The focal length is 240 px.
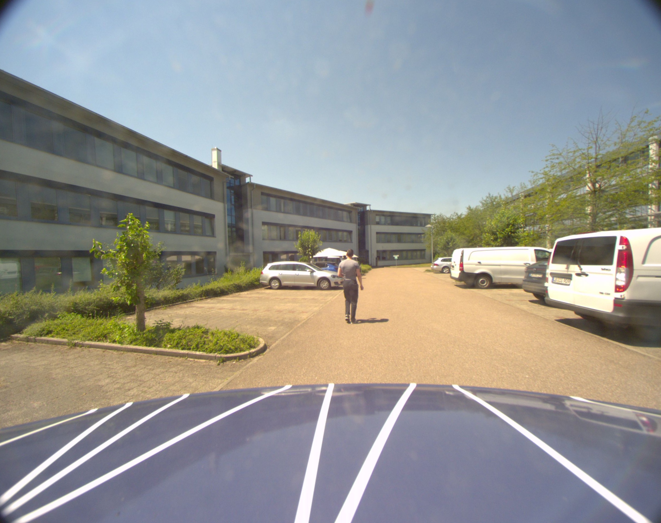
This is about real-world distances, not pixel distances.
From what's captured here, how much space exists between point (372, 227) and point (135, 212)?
33.8m

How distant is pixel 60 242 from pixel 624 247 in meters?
19.0

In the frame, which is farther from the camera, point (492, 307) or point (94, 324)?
point (492, 307)

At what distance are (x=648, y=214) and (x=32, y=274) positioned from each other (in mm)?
38723

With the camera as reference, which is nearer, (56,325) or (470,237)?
(56,325)

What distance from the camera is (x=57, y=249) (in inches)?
446

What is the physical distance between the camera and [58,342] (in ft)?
15.0

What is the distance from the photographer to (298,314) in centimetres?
754

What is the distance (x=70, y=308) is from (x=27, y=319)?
0.70 m

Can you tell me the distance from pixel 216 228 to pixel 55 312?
16633 millimetres

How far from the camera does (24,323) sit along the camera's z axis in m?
5.04

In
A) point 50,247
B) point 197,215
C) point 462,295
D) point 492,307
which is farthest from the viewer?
point 197,215

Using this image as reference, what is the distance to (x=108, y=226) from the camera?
13530mm

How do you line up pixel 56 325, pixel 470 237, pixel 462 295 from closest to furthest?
pixel 56 325
pixel 462 295
pixel 470 237

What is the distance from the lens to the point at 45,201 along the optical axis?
11.2m

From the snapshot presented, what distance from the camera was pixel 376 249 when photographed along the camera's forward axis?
43.0 meters

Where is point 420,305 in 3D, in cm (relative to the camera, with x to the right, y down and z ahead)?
(310, 151, 826)

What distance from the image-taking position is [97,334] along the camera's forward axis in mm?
4947

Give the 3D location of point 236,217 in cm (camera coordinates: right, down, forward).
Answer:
(-960, -449, 2481)

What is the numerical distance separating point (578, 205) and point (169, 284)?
24678 mm

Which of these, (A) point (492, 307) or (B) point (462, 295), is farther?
(B) point (462, 295)

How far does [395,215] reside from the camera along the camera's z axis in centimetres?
4481

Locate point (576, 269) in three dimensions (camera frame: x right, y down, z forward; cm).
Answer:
(464, 15, 452)
